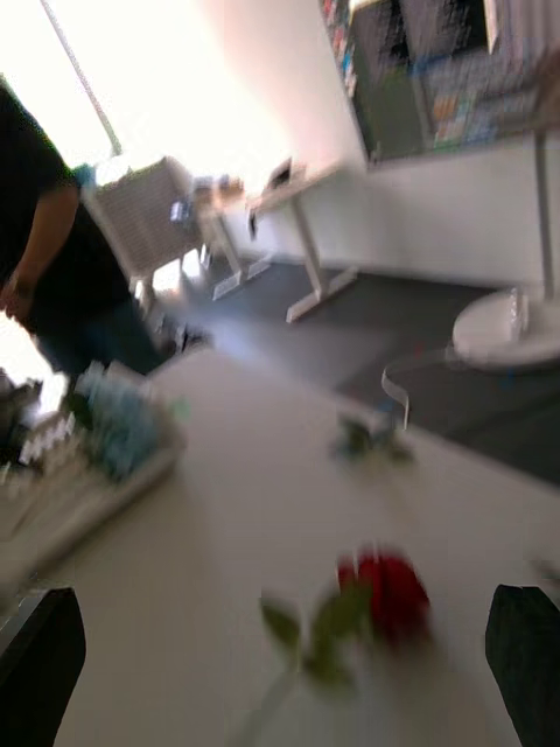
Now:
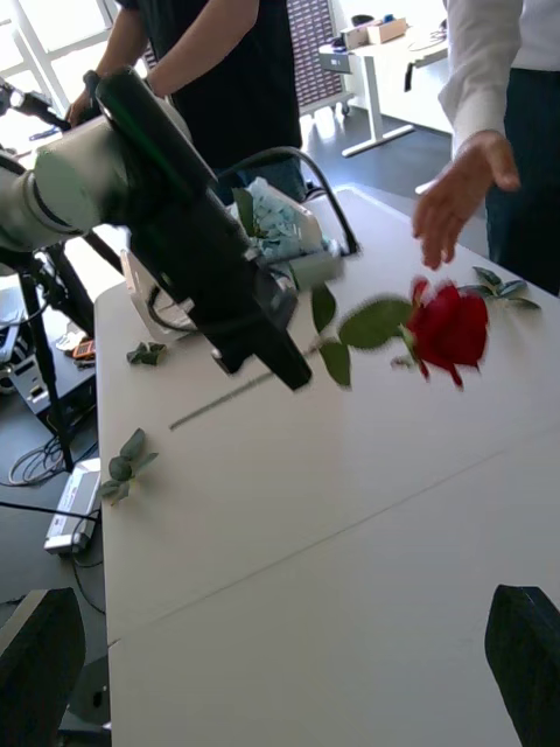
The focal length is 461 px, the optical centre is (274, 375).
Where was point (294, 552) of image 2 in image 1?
out of view
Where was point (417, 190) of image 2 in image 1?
[288, 314]
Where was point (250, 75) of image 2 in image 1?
[75, 264]
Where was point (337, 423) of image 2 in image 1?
[220, 678]
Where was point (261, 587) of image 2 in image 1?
out of view
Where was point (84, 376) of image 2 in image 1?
out of view
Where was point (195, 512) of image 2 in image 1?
out of view
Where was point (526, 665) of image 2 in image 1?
on the gripper
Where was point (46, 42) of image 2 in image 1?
out of view
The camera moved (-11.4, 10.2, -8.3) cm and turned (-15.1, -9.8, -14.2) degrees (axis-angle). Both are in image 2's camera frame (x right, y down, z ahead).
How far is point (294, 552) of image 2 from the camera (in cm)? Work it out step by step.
Match in image 1: out of view, so can't triangulate
Estimated depth ≈ 50.2 cm
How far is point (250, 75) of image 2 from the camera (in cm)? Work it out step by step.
Match in image 1: (75, 264)
Lens distortion: small
Corrected for the turn = (75, 264) rotated by (15.1, 9.8, 14.2) degrees = (195, 94)
Parallax in x = 195 - 250 = -55 px
Pixels from centre = 195 - 274 = -79 px
Depth = (focal length · move right - pixels from centre · move ahead) / parallax = (461 · (-11.4) - (-79) · (-8.3)) / (-55) = (-5255.4 - 655.7) / (-55) = -5911.1 / (-55) = 107.5 cm
